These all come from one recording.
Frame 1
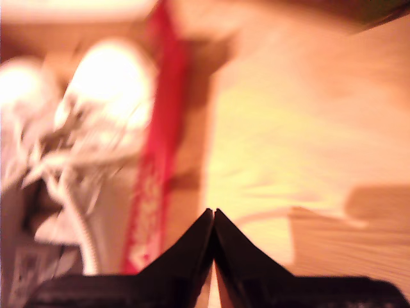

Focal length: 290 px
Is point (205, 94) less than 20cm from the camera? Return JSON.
{"value": false}
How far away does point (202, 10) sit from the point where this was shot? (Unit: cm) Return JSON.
{"value_cm": 33}
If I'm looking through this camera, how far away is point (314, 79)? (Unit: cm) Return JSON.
{"value_cm": 28}
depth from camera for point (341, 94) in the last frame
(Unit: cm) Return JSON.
{"value_cm": 27}
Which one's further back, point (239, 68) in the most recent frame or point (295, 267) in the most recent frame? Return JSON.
{"value": "point (239, 68) in the most recent frame"}
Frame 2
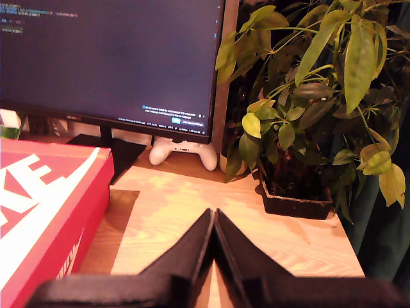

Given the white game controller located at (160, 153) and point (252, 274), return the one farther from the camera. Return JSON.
{"value": "white game controller located at (160, 153)"}
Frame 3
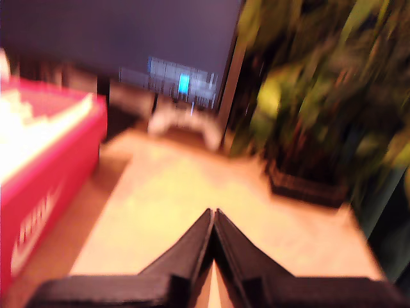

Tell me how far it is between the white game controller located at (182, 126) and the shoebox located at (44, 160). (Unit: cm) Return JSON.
{"value_cm": 39}
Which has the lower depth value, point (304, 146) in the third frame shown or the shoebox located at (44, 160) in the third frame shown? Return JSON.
{"value": "shoebox located at (44, 160) in the third frame shown"}
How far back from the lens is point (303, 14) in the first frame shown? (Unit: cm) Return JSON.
{"value_cm": 31}
